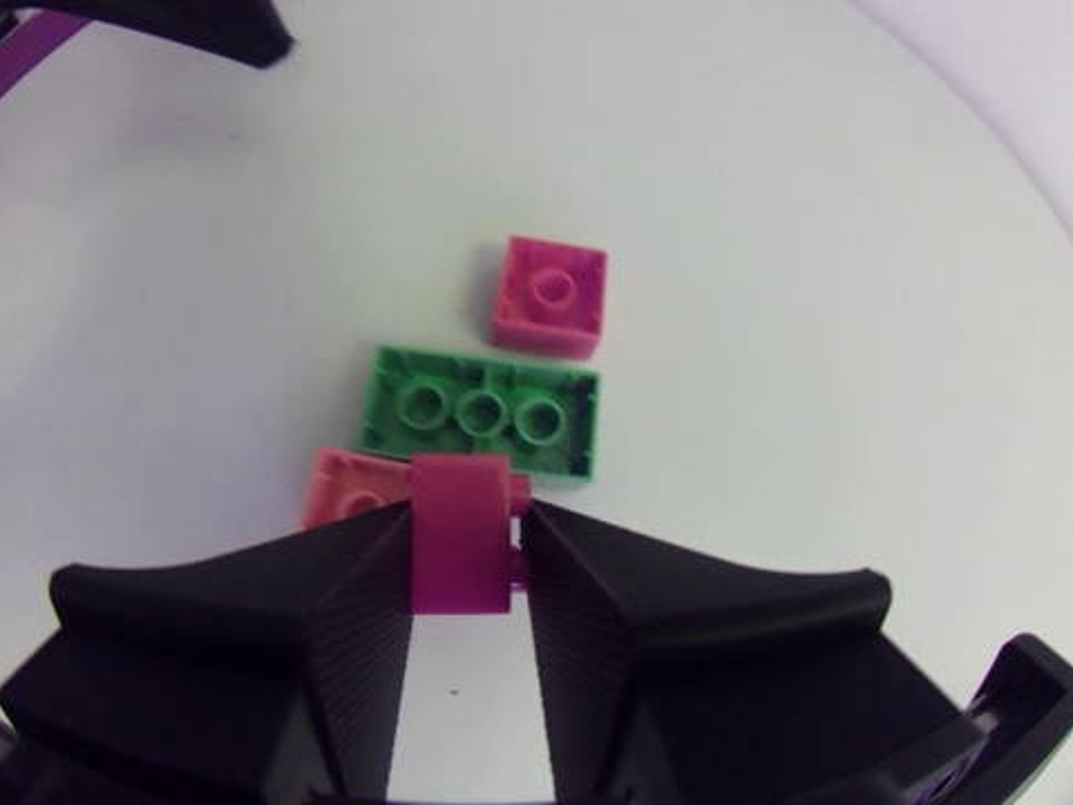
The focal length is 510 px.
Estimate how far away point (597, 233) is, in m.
0.182
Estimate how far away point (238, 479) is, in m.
0.151
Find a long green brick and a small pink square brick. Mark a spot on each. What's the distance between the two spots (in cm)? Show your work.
Long green brick: pixel (450, 403), depth ≈ 14.1 cm
Small pink square brick: pixel (555, 271), depth ≈ 15.3 cm
Gap in the image plane ≈ 5.1 cm
Depth gap = 15.3 - 14.1 = 1.2 cm
Total distance = √(gap in the image plane² + depth gap²) = √(5.1² + 1.2²) = 5.2 cm
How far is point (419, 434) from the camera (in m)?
0.139
